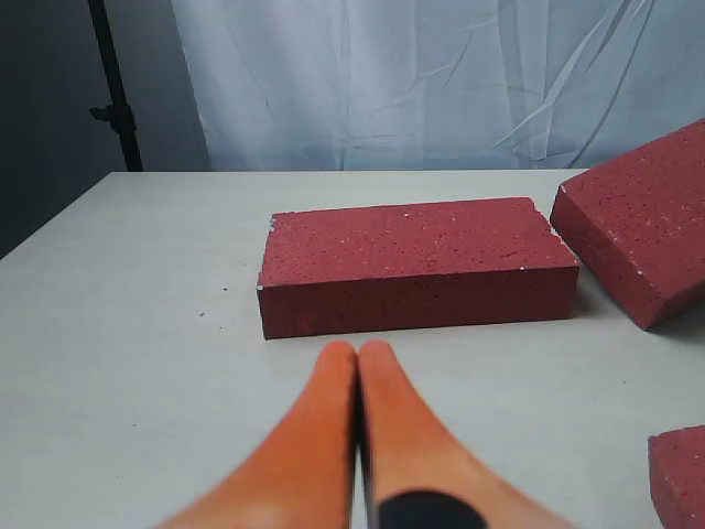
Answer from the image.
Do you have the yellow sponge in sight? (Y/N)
N
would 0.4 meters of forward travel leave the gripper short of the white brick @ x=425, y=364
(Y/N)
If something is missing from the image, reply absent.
absent
